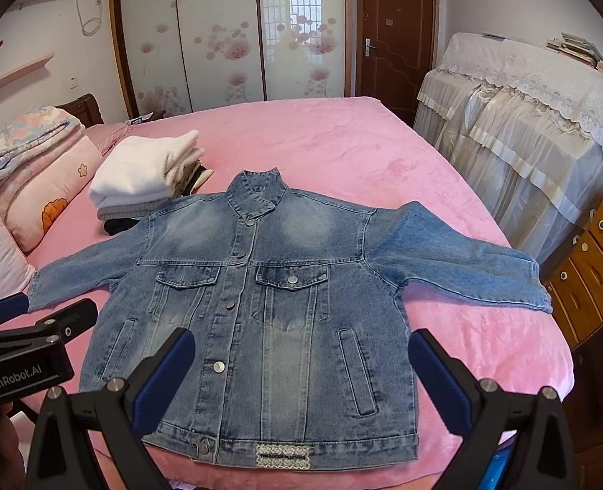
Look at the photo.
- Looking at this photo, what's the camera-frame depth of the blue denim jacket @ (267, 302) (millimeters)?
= 393
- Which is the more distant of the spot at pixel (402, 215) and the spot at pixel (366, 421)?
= spot at pixel (402, 215)
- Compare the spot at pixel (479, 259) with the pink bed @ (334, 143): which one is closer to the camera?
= spot at pixel (479, 259)
